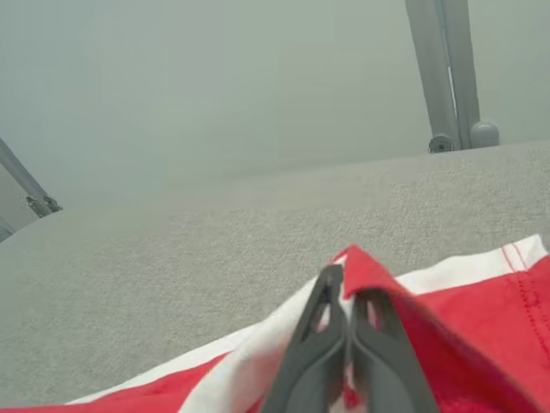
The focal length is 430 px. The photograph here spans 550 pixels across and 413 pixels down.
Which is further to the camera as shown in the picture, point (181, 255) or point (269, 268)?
point (181, 255)

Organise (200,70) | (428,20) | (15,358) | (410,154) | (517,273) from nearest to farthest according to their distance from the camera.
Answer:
(517,273) < (15,358) < (428,20) < (410,154) < (200,70)

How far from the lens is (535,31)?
0.501 m

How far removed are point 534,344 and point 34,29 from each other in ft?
3.092

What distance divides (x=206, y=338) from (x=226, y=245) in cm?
9.3

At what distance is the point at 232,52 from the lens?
2.273 ft

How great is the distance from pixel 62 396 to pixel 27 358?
0.227 feet

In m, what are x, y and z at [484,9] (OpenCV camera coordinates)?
(0.261, -0.245, 0.515)

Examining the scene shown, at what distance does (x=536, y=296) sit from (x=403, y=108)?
49.7 centimetres

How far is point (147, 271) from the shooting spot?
13.57 inches

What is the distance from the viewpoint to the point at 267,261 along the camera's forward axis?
0.946 feet

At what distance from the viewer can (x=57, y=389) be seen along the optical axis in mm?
270

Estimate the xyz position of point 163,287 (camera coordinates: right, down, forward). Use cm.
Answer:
(-7.8, 5.8, 31.3)

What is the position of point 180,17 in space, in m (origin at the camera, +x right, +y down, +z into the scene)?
(-0.141, -0.287, 0.696)

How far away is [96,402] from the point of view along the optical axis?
234mm

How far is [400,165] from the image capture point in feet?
1.163

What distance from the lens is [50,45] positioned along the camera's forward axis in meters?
0.847

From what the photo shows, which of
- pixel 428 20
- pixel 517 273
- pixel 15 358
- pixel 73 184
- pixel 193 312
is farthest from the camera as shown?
pixel 73 184

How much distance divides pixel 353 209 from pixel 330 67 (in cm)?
39.3

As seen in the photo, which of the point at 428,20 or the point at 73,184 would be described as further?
the point at 73,184

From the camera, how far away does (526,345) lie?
6.31 inches

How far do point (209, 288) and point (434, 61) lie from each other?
18.21 inches

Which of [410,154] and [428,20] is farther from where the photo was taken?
[410,154]
